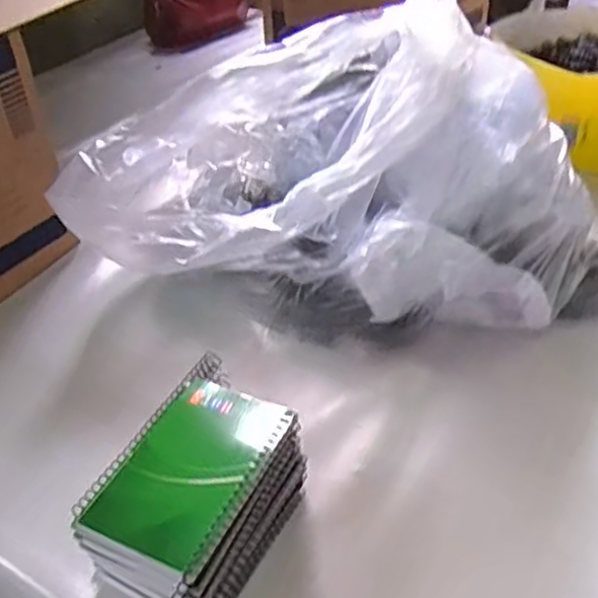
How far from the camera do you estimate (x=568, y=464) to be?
50.9cm

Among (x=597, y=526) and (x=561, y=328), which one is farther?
(x=561, y=328)

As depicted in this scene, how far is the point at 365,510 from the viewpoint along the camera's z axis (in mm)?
483

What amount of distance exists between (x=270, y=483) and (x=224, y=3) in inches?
44.16

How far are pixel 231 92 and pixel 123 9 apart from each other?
941 mm

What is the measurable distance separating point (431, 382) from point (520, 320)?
0.348ft

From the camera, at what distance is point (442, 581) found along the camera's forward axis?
1.452 ft

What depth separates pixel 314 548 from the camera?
45.6 centimetres

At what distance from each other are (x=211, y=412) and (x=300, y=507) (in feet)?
0.319

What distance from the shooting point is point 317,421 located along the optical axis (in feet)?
1.816

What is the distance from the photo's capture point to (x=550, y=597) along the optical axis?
1.417 feet

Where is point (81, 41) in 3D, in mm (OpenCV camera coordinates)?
(-432, -511, 1344)

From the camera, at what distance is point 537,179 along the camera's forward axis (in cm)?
63.9

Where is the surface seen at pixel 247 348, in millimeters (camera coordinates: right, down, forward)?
(-48, 46, 633)

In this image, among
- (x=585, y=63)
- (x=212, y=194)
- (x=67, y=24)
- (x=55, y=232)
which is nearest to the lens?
(x=212, y=194)

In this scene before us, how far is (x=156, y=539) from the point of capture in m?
0.382

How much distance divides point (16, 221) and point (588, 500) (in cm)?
56.5

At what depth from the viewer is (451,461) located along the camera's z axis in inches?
20.36

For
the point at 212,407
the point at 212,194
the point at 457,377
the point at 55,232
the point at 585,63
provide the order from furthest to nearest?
the point at 585,63 → the point at 55,232 → the point at 212,194 → the point at 457,377 → the point at 212,407

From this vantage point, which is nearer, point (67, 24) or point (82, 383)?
point (82, 383)

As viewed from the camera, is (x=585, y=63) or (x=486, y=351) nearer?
(x=486, y=351)

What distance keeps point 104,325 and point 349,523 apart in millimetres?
323

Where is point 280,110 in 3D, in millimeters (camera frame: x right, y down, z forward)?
(-19, -184, 675)
